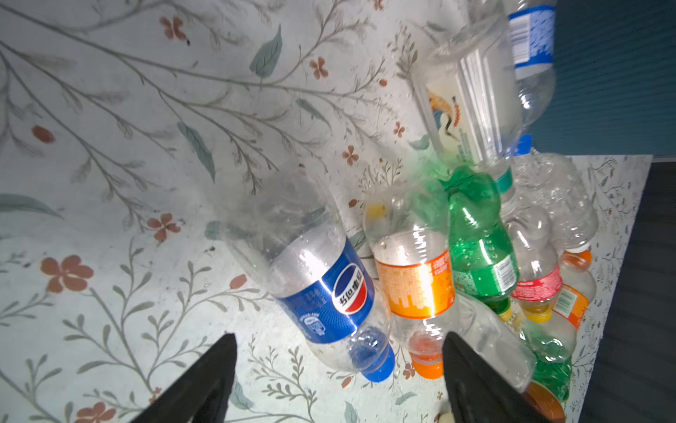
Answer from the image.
If the green bottle located at column 484, row 268 stays put, does the blue label located at column 329, row 309 need a nudge closer to the camera or farther from the camera to meet it?
A: farther
B: closer
A
which way does the green bottle located at column 484, row 268 need to move to get to the blue-labelled bottle located at column 325, row 276? left or right?
A: left
B: right
A
Quick check: is the blue label located at column 329, row 309 within 0.03 m of the gripper's aim line?
A: Yes
B: No
A
do the fingertips undershoot the blue-labelled bottle located at column 325, row 276 when the gripper goes 0.02 m forward?
A: No
B: Yes
B
